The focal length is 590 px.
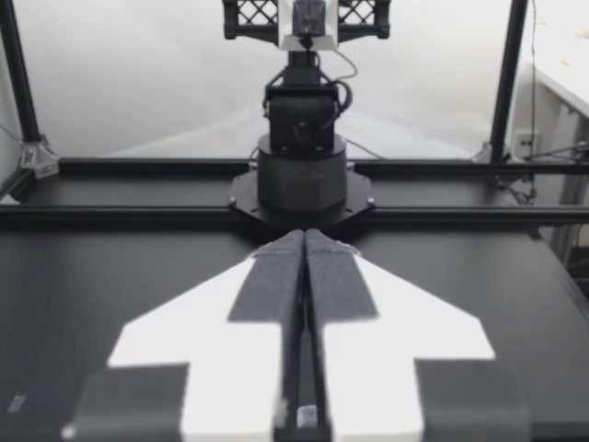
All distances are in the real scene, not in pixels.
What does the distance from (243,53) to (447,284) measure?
54.6 centimetres

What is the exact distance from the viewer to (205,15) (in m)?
0.954

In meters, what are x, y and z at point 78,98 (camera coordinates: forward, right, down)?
(1.005, -0.401, -0.204)

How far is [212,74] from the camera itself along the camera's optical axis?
1.008m

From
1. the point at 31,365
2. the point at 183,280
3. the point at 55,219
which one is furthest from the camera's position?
the point at 55,219

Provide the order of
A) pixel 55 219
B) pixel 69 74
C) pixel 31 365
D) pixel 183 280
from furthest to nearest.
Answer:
pixel 69 74 → pixel 55 219 → pixel 183 280 → pixel 31 365

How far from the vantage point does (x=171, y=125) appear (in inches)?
41.38

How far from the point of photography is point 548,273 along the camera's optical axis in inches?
27.46

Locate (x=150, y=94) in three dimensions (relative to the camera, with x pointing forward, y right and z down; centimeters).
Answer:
(101.8, -28.1, -21.4)

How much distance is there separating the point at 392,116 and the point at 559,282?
0.463m

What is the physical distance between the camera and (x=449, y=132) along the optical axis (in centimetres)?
104.0

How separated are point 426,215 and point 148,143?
1.759 feet

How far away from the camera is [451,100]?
3.331 feet

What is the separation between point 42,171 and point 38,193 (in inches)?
2.72

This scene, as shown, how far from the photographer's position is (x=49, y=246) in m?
0.765

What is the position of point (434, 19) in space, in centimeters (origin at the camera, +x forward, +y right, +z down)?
(94.6, 19.7, -32.0)

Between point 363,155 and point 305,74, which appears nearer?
point 305,74

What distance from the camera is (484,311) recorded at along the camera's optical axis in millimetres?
632

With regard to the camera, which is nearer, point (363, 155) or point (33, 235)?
point (33, 235)

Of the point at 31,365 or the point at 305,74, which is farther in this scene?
the point at 305,74

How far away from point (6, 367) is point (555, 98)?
1.029 m

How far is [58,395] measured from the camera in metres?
0.530

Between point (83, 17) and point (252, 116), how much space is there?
1.040 ft
